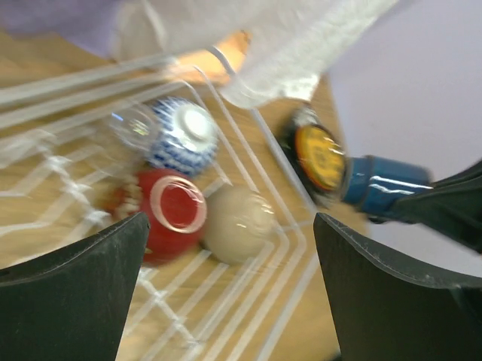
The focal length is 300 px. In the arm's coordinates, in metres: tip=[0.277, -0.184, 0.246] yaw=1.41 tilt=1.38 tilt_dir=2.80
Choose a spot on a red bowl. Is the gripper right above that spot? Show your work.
Red bowl: pixel (173, 203)
Spot straight below the gripper: (86, 270)
Error right in the image ≈ 0.045 m
Error up in the image ≈ 0.061 m
Image right, in the arm's axes = (cos(yaw), sin(yaw)) = (cos(1.41), sin(1.41)) = (0.160, 0.987)
Image up, in the arm's axes = (-sin(yaw), cos(yaw)) = (-0.987, 0.160)
Move = error right * image right + error up * image up = 0.045 * (0.160, 0.987) + 0.061 * (-0.987, 0.160) = (-0.053, 0.054) m
Goal = tip + move = (0.277, -0.184) + (-0.053, 0.054) = (0.224, -0.130) m
Distance to move = sqrt((-0.053)^2 + 0.054^2) = 0.076 m
Lined up (within 0.02 m)? 0.076 >= 0.02, so no
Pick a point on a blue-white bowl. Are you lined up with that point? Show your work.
Blue-white bowl: pixel (184, 147)
Spot straight below the gripper: (86, 270)
Error right in the image ≈ 0.063 m
Error up in the image ≈ 0.145 m
Image right, in the arm's axes = (cos(yaw), sin(yaw)) = (cos(1.41), sin(1.41)) = (0.160, 0.987)
Image up, in the arm's axes = (-sin(yaw), cos(yaw)) = (-0.987, 0.160)
Move = error right * image right + error up * image up = 0.063 * (0.160, 0.987) + 0.145 * (-0.987, 0.160) = (-0.133, 0.085) m
Goal = tip + move = (0.277, -0.184) + (-0.133, 0.085) = (0.144, -0.099) m
Distance to move = sqrt((-0.133)^2 + 0.085^2) = 0.158 m
Lined up (within 0.02 m)? 0.158 >= 0.02, so no
